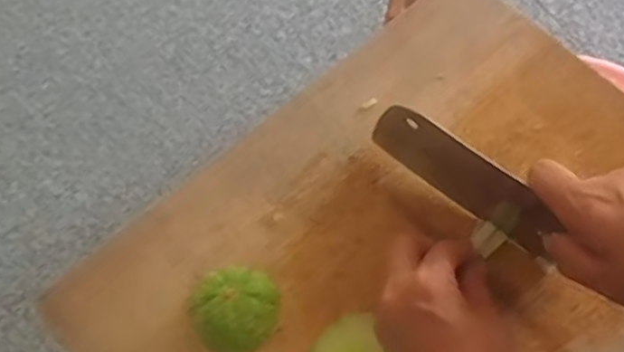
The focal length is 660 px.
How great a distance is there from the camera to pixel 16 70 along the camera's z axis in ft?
3.466

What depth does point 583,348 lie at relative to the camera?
38.4 centimetres

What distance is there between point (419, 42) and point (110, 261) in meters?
0.269

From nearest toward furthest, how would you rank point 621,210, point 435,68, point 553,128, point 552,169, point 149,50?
1. point 621,210
2. point 552,169
3. point 553,128
4. point 435,68
5. point 149,50

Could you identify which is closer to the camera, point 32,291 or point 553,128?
point 553,128

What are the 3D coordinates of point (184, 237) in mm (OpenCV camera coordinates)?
(-84, 41, 454)

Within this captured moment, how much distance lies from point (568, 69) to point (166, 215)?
11.63 inches

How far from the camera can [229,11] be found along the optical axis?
1.046 meters

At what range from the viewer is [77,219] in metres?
0.925

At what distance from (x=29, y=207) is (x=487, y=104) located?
70.2 centimetres

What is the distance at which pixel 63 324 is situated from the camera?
43.5cm

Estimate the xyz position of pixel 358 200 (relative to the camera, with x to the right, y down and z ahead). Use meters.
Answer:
(0.032, 0.017, 0.450)

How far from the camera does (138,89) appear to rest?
3.294ft

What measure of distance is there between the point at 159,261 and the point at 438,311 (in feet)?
0.642

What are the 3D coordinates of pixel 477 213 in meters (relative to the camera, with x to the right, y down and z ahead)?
(0.107, 0.024, 0.423)

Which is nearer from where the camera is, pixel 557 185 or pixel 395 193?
pixel 557 185

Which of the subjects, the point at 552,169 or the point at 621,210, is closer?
the point at 621,210

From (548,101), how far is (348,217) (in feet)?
0.526

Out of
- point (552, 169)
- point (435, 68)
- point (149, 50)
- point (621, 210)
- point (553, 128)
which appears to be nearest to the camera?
point (621, 210)

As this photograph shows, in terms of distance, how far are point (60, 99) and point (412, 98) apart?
0.700 meters

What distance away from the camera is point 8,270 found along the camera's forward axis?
907mm

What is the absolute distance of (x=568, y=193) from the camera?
1.067 feet

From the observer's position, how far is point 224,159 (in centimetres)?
47.9
